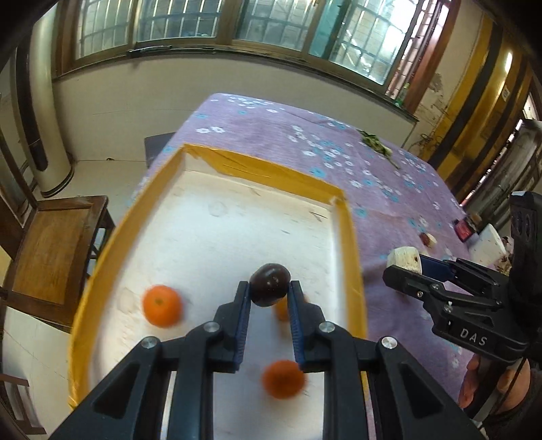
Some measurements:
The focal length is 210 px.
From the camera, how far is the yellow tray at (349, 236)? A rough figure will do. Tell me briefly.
The yellow tray at (349, 236) lies at roughly 23 cm from the camera.
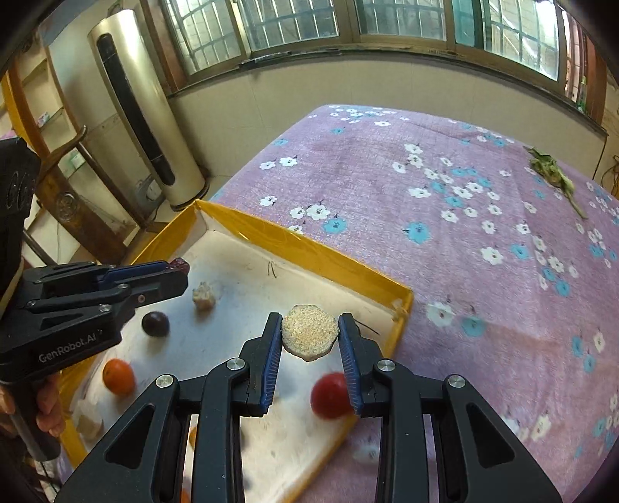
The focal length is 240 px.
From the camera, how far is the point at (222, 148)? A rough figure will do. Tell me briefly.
The point at (222, 148) lies at roughly 155 cm from the camera.
